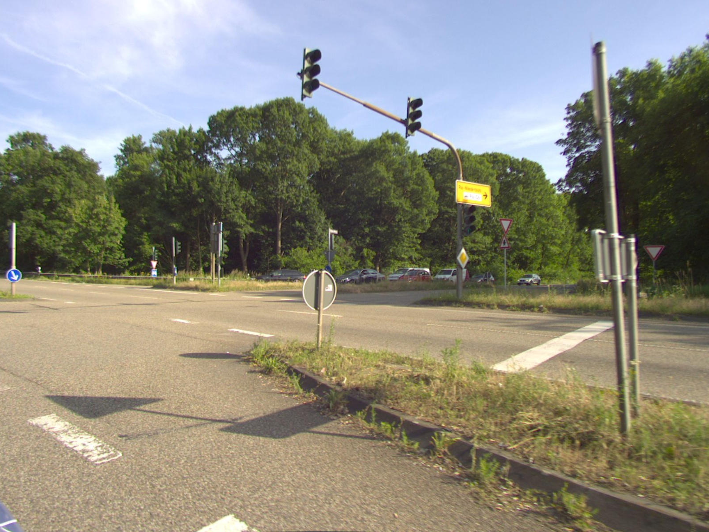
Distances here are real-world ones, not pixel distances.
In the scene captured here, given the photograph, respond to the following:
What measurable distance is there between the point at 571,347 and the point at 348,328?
4591 millimetres

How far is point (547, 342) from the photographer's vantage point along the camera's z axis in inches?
330

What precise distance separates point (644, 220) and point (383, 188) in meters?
33.6

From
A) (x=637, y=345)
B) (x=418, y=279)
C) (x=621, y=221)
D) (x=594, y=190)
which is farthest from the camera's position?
(x=594, y=190)

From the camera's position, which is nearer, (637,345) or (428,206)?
(637,345)

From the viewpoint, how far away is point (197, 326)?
418 inches

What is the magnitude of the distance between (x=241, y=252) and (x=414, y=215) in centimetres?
2540

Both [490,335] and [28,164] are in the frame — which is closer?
[490,335]

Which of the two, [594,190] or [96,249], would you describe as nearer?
[594,190]

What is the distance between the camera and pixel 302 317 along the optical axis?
12.7 m

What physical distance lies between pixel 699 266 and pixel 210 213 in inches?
1979

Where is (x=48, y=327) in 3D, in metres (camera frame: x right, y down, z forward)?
(-7.44, 1.46, 10.23)

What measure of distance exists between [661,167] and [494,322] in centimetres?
2068

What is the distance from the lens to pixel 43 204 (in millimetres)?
53295

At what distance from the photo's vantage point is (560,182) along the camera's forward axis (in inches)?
1486

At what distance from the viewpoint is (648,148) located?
25.6 meters

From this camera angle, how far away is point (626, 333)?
31.3 ft

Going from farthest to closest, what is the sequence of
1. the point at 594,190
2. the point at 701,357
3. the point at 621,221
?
the point at 594,190, the point at 621,221, the point at 701,357

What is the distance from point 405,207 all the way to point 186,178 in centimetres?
2890

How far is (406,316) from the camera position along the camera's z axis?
12.7 metres

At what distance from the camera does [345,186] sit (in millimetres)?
74213

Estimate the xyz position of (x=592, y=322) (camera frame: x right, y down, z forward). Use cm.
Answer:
(571, 134, 1110)

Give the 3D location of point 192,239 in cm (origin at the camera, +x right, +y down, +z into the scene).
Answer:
(-2475, -398, 6565)
